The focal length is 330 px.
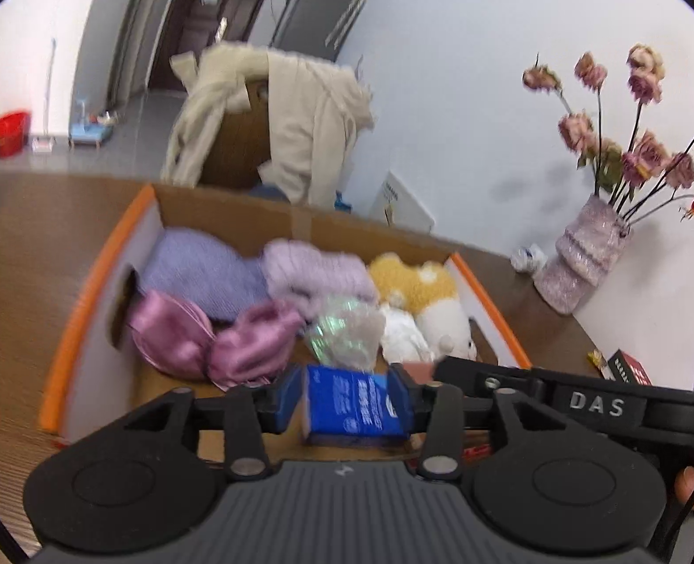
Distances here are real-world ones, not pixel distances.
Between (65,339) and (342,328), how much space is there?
0.18 m

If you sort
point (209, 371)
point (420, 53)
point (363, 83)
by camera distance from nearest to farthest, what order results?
point (209, 371), point (420, 53), point (363, 83)

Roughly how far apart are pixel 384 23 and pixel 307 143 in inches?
60.08

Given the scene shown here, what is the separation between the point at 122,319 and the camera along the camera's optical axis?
0.18 metres

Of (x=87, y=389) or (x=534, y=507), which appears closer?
(x=534, y=507)

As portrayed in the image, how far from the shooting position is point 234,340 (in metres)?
0.19

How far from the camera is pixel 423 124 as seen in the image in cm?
121.8

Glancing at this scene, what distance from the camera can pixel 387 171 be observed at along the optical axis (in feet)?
4.68

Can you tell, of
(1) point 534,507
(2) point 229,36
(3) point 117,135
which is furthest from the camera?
(2) point 229,36

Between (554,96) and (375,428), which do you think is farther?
(554,96)

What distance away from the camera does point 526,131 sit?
764 mm

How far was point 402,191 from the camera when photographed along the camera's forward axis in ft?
4.25

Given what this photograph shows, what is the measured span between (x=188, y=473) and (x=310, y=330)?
0.645 feet

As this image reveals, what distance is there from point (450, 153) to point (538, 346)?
842 millimetres

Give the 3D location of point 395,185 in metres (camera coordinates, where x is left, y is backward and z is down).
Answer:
(-0.203, -1.343, -0.408)

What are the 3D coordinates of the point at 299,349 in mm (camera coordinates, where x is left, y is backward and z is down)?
(38, -259, 54)

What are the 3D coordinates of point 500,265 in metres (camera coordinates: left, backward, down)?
(-0.313, -0.622, -0.036)

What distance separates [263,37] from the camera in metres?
3.17

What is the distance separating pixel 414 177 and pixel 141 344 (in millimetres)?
1234

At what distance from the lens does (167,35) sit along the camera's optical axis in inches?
108.86

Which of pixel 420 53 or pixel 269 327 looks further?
pixel 420 53

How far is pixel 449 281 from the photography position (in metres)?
0.33

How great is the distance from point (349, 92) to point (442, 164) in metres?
0.45
